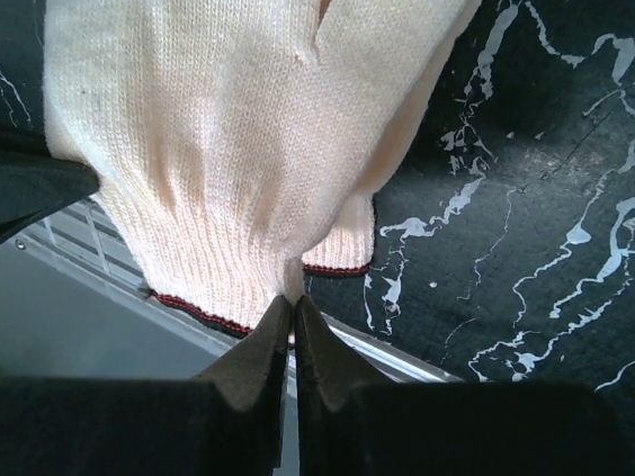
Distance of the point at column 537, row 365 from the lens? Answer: 19.5 cm.
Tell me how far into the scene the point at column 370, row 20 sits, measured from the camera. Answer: 11.3 cm.
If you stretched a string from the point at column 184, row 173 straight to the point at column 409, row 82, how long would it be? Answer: 7.1 cm.
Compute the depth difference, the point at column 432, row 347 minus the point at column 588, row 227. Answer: 6.8 cm.
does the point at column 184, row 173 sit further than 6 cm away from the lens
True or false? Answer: True.
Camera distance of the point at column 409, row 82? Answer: 11.5 cm.
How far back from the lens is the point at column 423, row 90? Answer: 12.4 cm.
